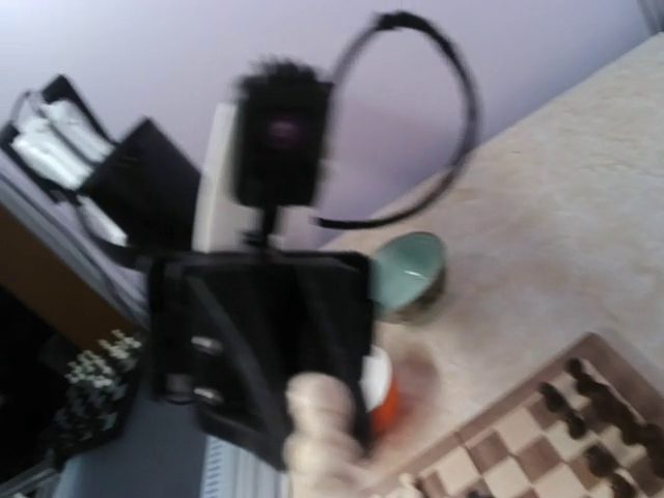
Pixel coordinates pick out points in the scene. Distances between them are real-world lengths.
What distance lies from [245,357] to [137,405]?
2.582ft

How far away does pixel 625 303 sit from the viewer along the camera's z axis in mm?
436

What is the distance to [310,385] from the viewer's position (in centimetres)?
15.2

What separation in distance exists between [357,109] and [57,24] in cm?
45.8

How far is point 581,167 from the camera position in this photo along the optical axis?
604 millimetres

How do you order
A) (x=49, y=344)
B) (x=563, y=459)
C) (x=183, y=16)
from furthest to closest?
1. (x=49, y=344)
2. (x=183, y=16)
3. (x=563, y=459)

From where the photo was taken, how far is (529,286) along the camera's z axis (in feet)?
1.721

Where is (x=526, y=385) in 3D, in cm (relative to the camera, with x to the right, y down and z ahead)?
(16.5, 11.3, 41.5)

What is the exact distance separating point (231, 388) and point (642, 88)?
0.689m

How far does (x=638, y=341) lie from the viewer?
0.402 metres

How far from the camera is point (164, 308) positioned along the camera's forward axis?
0.682ft

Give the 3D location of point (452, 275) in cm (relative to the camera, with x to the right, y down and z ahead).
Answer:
(14.8, 3.1, 61.4)

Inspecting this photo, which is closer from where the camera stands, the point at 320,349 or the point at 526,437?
the point at 320,349

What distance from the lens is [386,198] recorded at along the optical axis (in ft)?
2.820

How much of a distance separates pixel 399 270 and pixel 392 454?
8.77 inches

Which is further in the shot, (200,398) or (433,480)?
(433,480)

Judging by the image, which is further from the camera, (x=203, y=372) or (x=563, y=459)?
(x=563, y=459)

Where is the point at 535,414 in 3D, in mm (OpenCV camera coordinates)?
(164, 130, 391)

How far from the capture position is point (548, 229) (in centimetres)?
56.7

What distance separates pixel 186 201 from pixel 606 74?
698 millimetres

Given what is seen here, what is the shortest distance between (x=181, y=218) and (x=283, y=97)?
115 mm

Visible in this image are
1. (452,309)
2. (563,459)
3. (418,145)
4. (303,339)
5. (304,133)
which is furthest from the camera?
(418,145)

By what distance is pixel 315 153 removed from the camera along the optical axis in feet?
0.631
